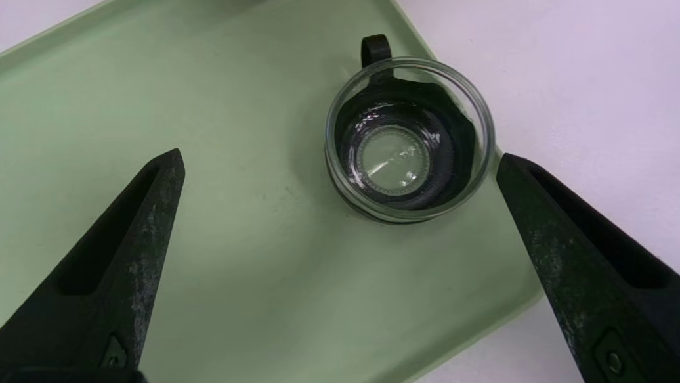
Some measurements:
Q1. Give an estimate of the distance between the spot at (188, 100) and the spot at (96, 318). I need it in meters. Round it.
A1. Around 0.20 m.

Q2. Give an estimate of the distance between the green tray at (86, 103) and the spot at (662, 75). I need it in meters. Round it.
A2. Around 0.34 m.

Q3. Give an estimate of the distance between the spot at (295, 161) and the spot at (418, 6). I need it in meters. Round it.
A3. Around 0.13 m.

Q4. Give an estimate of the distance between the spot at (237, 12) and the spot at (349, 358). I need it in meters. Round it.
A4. Around 0.21 m.

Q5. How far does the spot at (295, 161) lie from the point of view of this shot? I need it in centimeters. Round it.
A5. Around 24 cm.

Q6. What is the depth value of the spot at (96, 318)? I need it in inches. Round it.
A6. Around 3 in.

